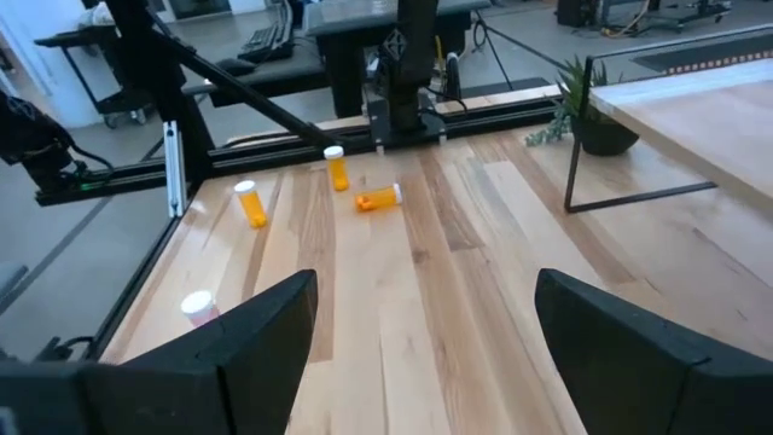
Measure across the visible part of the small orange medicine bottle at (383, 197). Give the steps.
Real span: about 6.5 cm
Edge pixels: (355, 205), (402, 192)
Span in pixels = sqrt((402 - 355)^2 + (205 - 192)^2) = 49 px
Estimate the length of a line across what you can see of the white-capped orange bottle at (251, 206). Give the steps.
Real span: about 6.7 cm
Edge pixels: (242, 181), (259, 228)
Span in pixels = sqrt((259 - 242)^2 + (228 - 181)^2) = 50 px
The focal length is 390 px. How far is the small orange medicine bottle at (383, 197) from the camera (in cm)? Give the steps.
Depth = focal length * real span / span in pixels = 390 * 6.5 / 49 = 51.7 cm
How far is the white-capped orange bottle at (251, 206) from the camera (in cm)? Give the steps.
Depth = focal length * real span / span in pixels = 390 * 6.7 / 50 = 52.3 cm
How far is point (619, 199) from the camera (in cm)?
47.6
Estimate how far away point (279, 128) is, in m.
0.832
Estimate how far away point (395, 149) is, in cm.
67.6
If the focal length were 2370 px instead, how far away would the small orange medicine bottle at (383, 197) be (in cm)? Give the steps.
Depth = focal length * real span / span in pixels = 2370 * 6.5 / 49 = 314.4 cm
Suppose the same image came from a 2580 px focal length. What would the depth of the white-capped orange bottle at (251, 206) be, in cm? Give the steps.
Depth = focal length * real span / span in pixels = 2580 * 6.7 / 50 = 345.7 cm
